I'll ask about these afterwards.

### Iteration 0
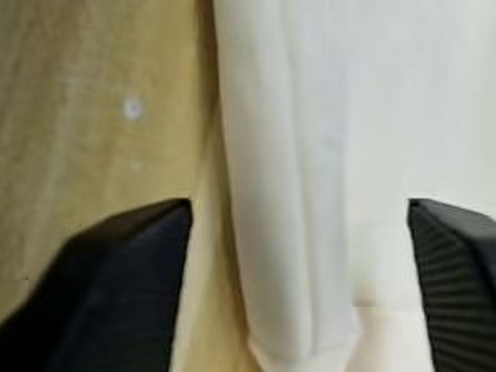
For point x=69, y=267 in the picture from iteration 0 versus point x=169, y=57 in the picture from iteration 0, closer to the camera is point x=69, y=267 in the picture from iteration 0.
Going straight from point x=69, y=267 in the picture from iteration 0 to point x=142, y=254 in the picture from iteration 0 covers 1.2 cm.

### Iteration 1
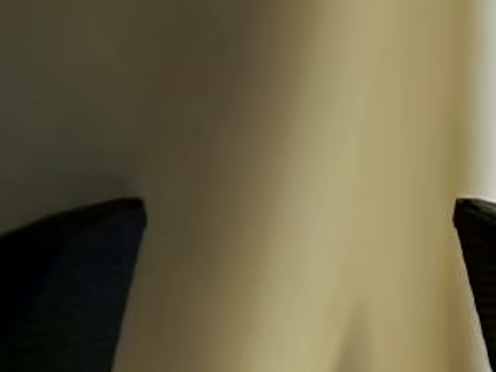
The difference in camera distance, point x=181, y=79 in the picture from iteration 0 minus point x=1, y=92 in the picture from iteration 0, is 2.4 cm.
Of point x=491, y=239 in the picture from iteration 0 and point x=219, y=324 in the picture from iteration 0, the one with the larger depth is point x=219, y=324 in the picture from iteration 0.
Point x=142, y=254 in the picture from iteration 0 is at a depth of 7.7 cm.
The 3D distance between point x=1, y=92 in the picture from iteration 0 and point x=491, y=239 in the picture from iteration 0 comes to 8.7 cm.
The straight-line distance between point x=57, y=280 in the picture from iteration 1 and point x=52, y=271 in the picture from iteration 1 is 0.2 cm.
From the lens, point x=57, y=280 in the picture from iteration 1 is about 6.7 cm away.
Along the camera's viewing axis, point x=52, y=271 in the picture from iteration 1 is 6.6 cm out.
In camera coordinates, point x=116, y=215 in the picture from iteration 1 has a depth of 8.7 cm.
